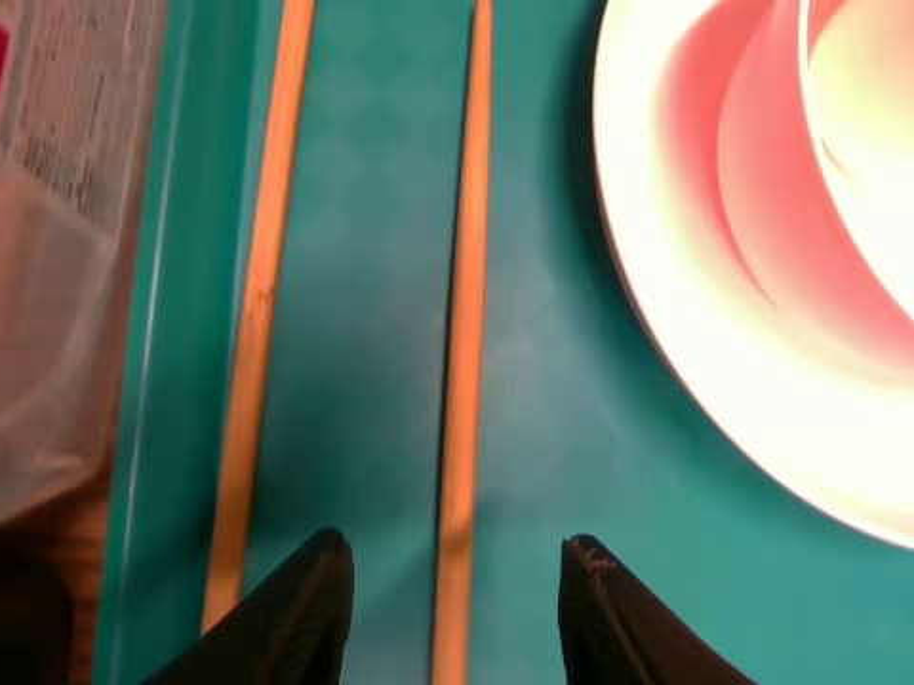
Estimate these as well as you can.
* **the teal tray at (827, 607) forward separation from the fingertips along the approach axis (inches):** 1.4
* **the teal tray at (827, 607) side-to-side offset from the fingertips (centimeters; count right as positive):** 9.1
